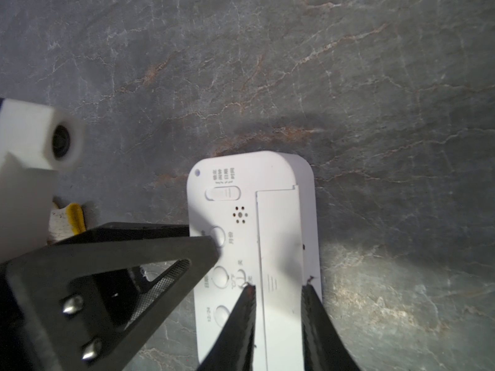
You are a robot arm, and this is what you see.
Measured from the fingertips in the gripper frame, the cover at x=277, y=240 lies 0.0 centimetres left, 1.2 centimetres up and 2.3 centimetres forward.
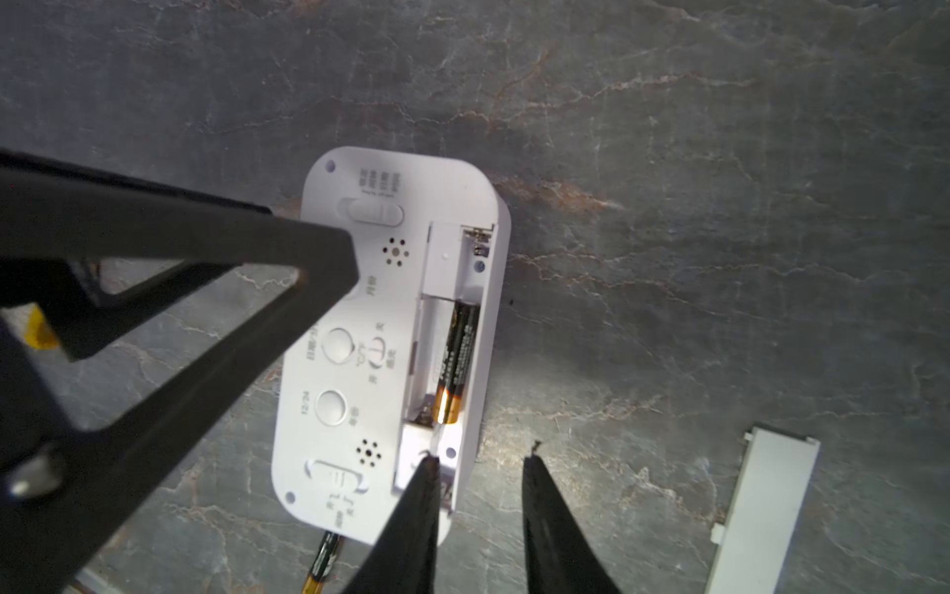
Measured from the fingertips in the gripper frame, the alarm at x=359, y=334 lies 4.4 centimetres left, 1.9 centimetres up and 4.0 centimetres forward.
